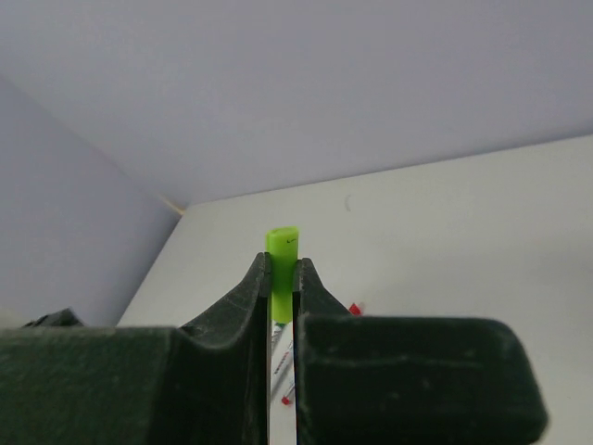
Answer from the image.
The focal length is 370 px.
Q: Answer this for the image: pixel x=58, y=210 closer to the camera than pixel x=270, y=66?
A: No
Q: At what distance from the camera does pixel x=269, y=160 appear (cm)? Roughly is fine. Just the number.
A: 65
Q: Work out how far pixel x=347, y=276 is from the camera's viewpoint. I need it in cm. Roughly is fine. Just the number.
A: 49
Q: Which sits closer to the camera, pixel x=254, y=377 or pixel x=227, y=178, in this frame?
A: pixel x=254, y=377
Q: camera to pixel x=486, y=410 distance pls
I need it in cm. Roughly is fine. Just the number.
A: 3
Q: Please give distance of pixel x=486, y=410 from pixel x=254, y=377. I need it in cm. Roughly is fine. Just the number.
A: 7
